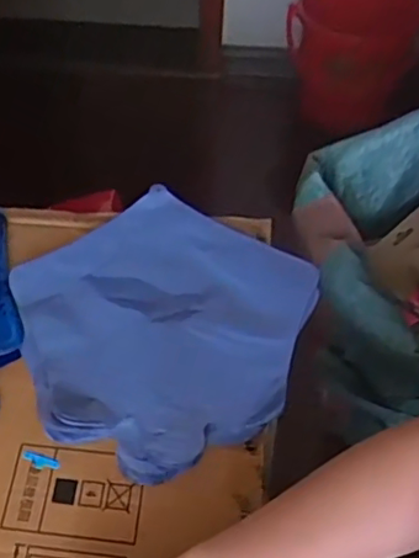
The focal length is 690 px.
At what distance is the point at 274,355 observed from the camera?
538 mm

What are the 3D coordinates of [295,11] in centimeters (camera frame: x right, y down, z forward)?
(25.4, -82.4, 240.6)

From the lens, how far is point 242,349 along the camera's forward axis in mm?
538

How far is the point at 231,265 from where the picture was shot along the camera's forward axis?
0.60 meters

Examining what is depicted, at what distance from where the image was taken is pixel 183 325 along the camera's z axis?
21.39 inches

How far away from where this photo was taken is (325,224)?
0.76 meters

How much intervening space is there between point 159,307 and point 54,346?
9.3 cm

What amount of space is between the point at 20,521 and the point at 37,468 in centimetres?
4.1

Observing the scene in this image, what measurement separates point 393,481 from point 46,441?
23.3 cm

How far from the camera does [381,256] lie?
84.5 centimetres

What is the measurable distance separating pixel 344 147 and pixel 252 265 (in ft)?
1.14

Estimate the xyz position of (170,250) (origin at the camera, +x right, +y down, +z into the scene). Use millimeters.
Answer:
(-35, -23, 614)

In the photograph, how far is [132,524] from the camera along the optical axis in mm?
436

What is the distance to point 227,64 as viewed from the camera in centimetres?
288.2

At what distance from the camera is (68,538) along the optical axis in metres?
0.42

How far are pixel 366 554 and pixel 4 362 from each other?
0.29 metres

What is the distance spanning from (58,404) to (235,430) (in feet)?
0.42

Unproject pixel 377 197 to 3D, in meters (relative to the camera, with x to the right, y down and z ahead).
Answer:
(0.200, -0.093, 0.899)
